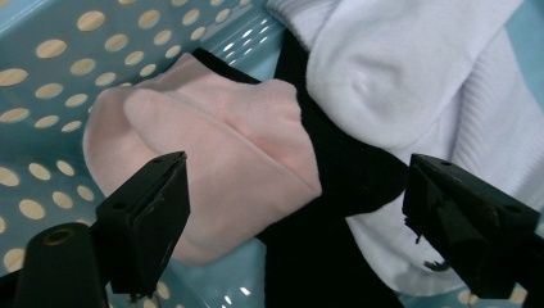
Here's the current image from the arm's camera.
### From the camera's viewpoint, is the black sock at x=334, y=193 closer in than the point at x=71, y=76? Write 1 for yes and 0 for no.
0

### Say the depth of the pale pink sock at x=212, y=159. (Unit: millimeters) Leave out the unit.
122

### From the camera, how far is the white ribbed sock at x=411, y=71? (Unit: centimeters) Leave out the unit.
13.2

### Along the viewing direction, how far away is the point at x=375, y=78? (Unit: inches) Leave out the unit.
5.3

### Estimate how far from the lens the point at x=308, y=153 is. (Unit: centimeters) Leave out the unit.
12.6

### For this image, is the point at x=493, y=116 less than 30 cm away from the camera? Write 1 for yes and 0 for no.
1

